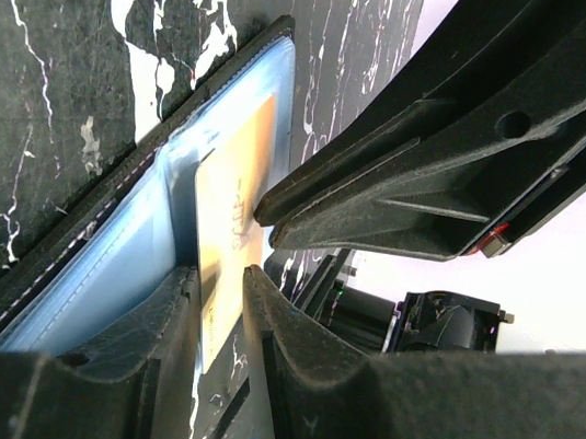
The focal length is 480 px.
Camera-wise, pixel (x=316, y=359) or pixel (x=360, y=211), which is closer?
pixel (x=316, y=359)
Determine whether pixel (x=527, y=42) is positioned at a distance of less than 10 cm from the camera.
no
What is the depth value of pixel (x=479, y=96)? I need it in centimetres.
16.7
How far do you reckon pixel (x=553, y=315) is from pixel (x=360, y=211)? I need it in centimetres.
64.1
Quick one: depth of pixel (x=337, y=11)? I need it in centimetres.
23.7
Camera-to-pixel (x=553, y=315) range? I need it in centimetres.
69.3
